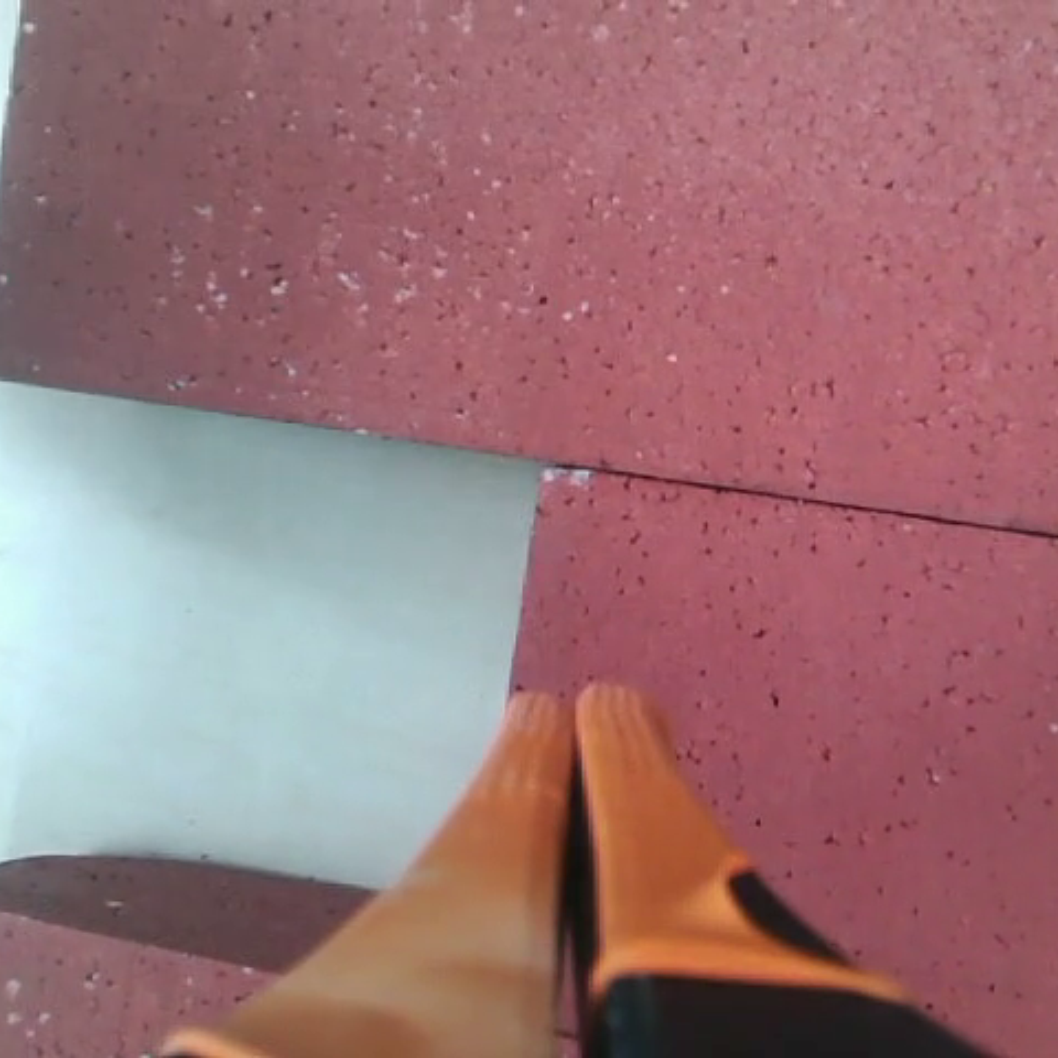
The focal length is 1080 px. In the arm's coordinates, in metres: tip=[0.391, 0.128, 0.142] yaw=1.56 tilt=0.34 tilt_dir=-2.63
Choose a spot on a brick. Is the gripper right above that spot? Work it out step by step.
Brick: pixel (997, 750)
Where the gripper would land: (662, 602)
Gap right in the picture: about 0.067 m
Gap up in the picture: about -0.026 m
Picture right, in the arm's axes = (cos(yaw), sin(yaw)) = (cos(1.56), sin(1.56)) = (0.011, 1.000)
Picture up, in the arm's axes = (-sin(yaw), cos(yaw)) = (-1.000, 0.011)
Move = gap right * picture right + gap up * picture up = 0.067 * (0.011, 1.000) + (-0.026) * (-1.000, 0.011) = (0.027, 0.067) m
Goal = tip + move = (0.391, 0.128) + (0.027, 0.067) = (0.418, 0.195) m
Distance to move = sqrt(0.027^2 + 0.067^2) = 0.072 m
Lined up (within 0.02 m)? 0.072 >= 0.02, so no
